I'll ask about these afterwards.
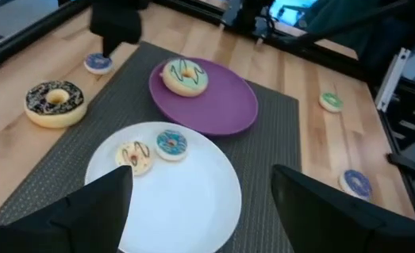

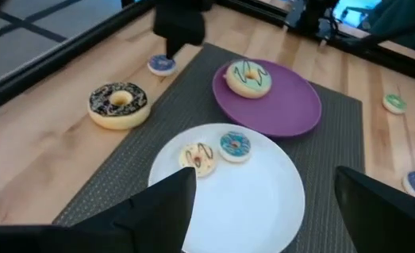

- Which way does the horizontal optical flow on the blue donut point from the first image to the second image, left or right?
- Right.
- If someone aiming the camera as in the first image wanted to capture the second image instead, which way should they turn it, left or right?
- Left.
